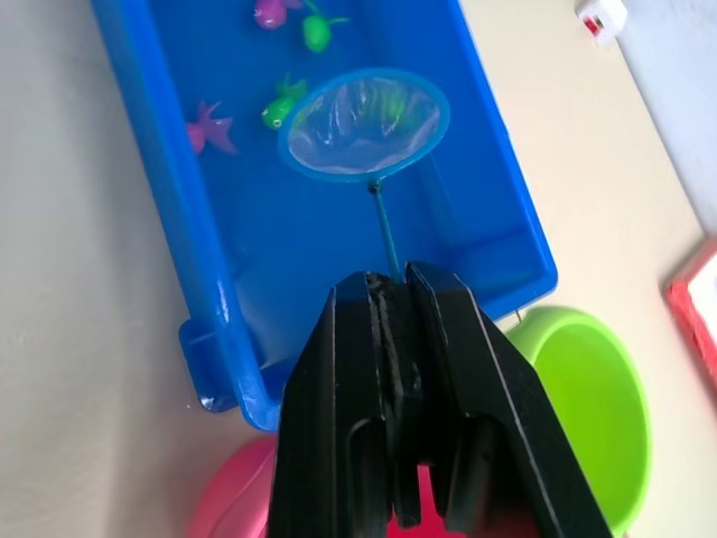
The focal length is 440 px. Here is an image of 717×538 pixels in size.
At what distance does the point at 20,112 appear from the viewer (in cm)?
19.2

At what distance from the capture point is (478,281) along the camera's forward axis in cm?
27.0

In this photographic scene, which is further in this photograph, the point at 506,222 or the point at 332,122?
the point at 506,222

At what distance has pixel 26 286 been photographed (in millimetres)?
179

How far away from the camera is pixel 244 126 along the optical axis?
23.8 cm

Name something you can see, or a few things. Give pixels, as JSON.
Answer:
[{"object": "fishing net", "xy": [364, 124]}]

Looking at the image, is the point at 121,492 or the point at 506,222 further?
the point at 506,222

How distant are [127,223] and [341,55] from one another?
16.8cm

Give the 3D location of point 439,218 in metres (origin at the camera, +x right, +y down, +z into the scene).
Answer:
(0.052, -0.031, 0.284)

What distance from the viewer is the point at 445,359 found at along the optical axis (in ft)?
0.201

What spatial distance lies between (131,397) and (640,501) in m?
0.246

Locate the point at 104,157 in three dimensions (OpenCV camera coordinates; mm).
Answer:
(-119, -51, 205)

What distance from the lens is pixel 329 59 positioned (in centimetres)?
27.4

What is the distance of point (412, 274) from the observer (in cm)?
8.2

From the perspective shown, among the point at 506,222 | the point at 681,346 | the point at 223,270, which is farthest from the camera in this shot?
the point at 681,346

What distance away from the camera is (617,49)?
20.01 inches

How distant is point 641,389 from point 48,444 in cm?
27.6

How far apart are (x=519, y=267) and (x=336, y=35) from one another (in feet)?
0.609
